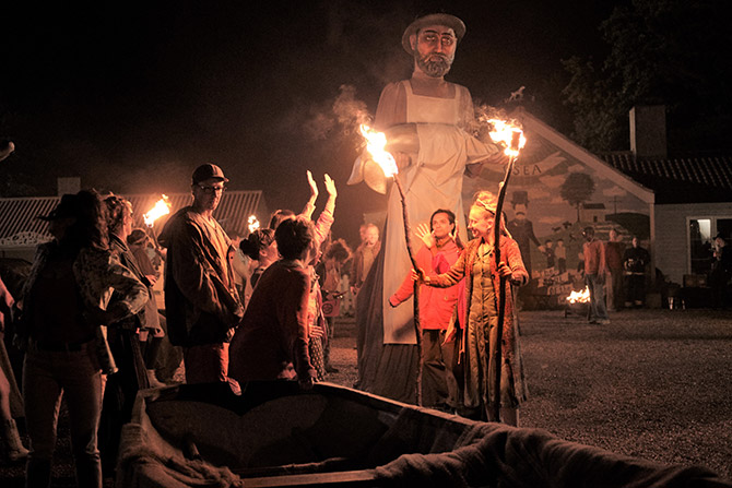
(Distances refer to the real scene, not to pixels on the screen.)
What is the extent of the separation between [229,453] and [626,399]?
5473 millimetres

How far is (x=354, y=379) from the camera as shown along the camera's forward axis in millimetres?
9406

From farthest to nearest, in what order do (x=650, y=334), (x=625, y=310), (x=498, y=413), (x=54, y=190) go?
(x=54, y=190)
(x=625, y=310)
(x=650, y=334)
(x=498, y=413)

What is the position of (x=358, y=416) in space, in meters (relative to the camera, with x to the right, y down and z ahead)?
(-0.04, 0.89, 3.81)

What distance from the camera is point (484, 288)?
18.6 feet

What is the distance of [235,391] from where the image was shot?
160 inches

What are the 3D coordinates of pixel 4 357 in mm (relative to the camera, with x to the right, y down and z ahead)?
(-2926, 921, 5996)

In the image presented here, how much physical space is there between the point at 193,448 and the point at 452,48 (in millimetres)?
4800

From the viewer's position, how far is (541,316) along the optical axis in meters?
21.5

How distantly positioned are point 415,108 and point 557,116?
51471mm

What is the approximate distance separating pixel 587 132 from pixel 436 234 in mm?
38713

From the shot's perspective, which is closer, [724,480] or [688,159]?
[724,480]

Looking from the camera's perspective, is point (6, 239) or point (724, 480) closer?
point (724, 480)

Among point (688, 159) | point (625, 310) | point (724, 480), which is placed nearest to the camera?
point (724, 480)

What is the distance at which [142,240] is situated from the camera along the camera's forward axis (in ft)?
27.9

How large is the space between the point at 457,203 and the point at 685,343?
7.77m

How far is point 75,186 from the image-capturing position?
41469 millimetres

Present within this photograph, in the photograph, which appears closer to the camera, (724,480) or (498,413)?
(724,480)

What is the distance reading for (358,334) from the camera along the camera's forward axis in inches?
300

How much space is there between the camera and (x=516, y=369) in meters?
5.56

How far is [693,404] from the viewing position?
304 inches

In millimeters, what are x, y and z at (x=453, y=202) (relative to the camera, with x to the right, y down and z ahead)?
(847, -400, 7129)

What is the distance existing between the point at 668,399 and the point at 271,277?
546 cm
